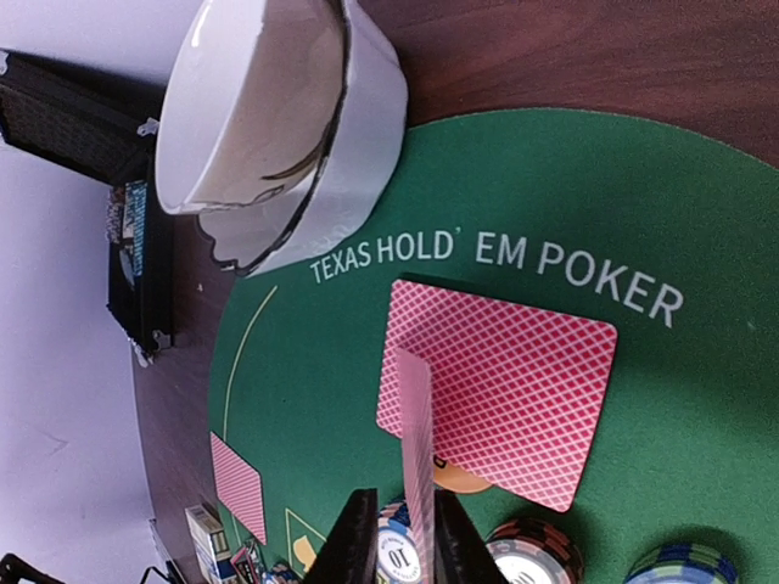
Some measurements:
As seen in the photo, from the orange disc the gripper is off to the left.
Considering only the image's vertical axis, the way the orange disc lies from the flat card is down.
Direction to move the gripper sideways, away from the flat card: left.
